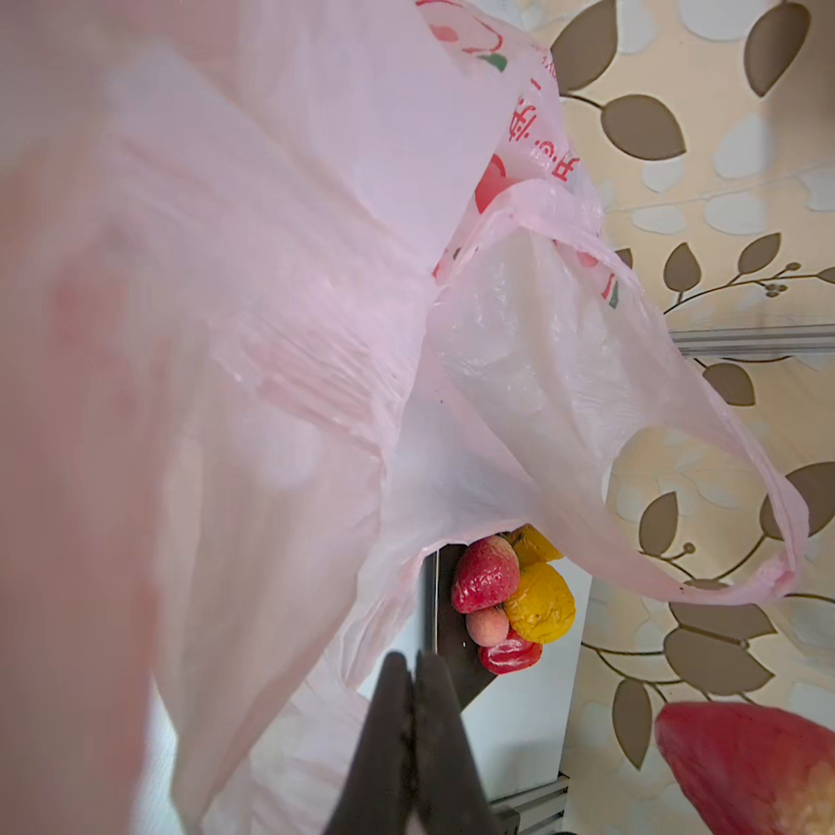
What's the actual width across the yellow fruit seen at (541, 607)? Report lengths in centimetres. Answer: 5.9 cm.
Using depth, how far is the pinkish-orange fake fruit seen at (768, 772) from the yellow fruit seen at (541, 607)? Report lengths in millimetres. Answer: 259 mm.
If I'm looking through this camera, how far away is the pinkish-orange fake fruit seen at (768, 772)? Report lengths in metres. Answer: 0.161 m.
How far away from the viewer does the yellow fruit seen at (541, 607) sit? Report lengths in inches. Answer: 16.3 in.
